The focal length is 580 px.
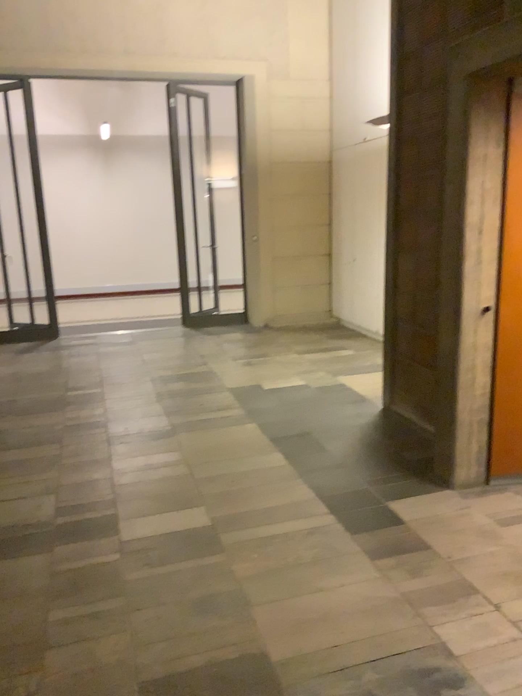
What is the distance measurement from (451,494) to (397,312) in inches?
57.5

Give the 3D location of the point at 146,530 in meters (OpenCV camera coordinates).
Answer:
(-0.55, 0.92, 2.81)

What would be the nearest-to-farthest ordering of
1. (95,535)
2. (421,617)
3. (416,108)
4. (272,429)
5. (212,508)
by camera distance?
1. (421,617)
2. (95,535)
3. (212,508)
4. (416,108)
5. (272,429)

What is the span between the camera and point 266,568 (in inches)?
97.6

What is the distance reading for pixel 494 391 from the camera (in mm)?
3137

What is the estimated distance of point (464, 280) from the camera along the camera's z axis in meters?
2.92

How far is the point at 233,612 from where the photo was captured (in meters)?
2.21

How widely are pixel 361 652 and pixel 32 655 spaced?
115cm

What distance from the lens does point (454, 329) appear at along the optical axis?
2967mm

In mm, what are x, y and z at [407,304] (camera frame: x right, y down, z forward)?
(1031, -250, 4023)

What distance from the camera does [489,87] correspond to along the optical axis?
9.10 ft

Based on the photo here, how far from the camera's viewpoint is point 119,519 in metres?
2.92

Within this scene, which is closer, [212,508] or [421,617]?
[421,617]

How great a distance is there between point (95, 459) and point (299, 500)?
1.37 meters

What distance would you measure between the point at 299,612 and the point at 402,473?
4.48ft

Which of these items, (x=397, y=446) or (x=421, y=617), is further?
(x=397, y=446)

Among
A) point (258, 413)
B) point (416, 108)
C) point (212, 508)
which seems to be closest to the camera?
point (212, 508)

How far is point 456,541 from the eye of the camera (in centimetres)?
264

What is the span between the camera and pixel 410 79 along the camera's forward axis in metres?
3.70

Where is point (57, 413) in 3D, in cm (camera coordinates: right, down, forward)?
(-156, 56, 445)

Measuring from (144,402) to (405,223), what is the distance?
2.43 meters

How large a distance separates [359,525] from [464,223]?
1.57 metres

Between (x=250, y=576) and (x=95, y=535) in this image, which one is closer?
(x=250, y=576)
